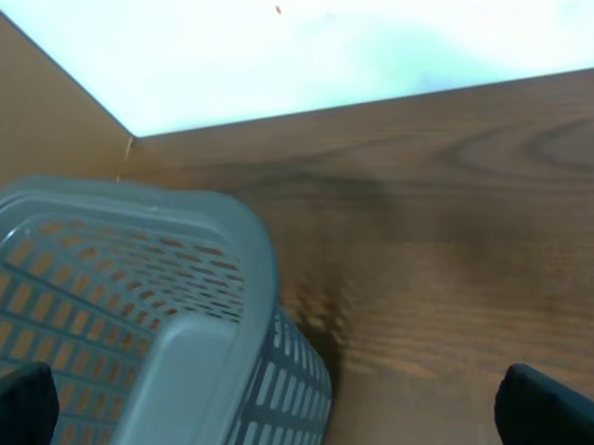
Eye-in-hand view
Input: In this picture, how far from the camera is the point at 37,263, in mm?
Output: 408 millimetres.
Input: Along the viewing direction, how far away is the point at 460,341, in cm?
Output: 45 centimetres.
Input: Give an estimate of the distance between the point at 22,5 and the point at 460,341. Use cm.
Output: 65 centimetres.
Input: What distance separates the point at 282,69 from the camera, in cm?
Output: 60 centimetres.
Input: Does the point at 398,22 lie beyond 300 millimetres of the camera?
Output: Yep.
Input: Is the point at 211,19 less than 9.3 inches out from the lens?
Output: Nope.
